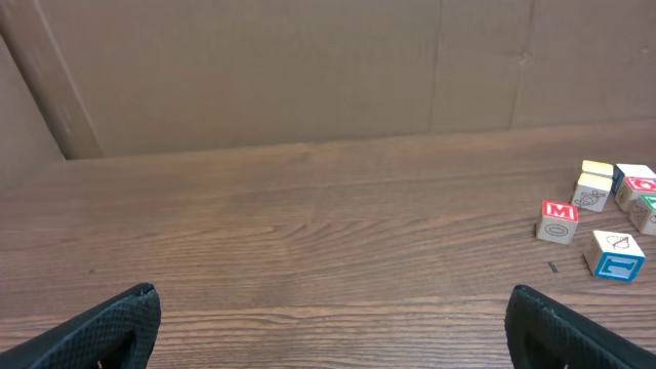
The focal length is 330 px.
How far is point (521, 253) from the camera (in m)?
0.334
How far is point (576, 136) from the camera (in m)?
0.553
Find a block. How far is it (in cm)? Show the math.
Location: (613, 254)
Endpoints: (611, 277), (618, 233)
Span in pixels = √((618 − 611)² + (277 − 233)²) = 45 px
True span ≈ 4.1 cm
Depth = focal length × true span ÷ span in pixels = 330 × 4.1 ÷ 45 = 30.1 cm
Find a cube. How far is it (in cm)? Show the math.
Location: (592, 185)
Endpoints: (586, 208), (597, 175)
Span in pixels = √((597 − 586)² + (208 − 175)²) = 35 px
True span ≈ 4.1 cm
Depth = focal length × true span ÷ span in pixels = 330 × 4.1 ÷ 35 = 38.7 cm
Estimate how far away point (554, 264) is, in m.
0.317
